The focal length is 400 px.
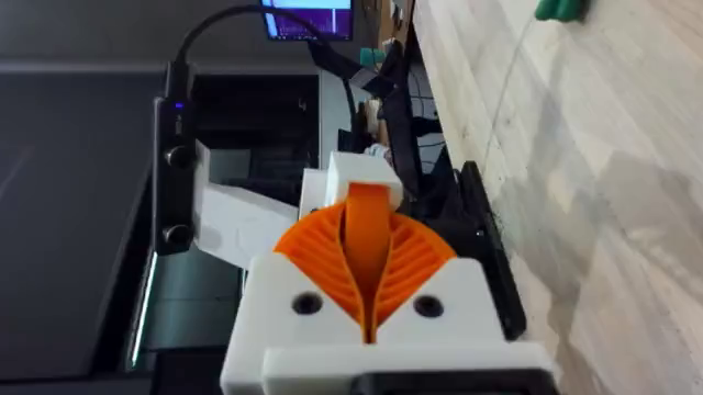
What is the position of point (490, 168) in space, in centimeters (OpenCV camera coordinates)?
(13.9, -2.4, 41.7)

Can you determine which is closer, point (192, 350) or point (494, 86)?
point (494, 86)

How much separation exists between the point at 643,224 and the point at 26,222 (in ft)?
8.879

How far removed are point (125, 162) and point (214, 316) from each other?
1.510 metres

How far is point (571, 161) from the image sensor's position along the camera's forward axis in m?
0.281

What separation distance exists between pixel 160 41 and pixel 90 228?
1.166 meters

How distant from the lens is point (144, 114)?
98.18 inches

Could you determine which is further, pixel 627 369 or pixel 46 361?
pixel 46 361

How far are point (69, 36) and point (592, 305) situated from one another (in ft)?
9.681

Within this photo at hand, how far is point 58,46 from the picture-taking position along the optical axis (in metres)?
2.421

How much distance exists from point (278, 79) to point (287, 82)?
63 mm

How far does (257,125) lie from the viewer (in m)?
2.638

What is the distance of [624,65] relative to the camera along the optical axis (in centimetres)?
22.9

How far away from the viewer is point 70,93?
250.7 centimetres

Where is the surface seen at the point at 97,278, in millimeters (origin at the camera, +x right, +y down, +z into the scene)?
(-1320, 442, 2044)

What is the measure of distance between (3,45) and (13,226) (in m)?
1.135

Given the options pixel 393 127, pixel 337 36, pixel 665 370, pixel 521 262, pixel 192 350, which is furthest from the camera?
pixel 192 350

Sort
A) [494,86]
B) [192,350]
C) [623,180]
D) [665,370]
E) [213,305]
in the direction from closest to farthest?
[665,370]
[623,180]
[494,86]
[192,350]
[213,305]

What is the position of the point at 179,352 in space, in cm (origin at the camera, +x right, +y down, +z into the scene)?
(-67.7, 61.9, 153.8)

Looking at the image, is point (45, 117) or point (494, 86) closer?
point (494, 86)

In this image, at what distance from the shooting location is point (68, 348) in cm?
187.7

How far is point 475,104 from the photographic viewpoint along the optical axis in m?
0.454

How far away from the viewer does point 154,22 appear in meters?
2.285
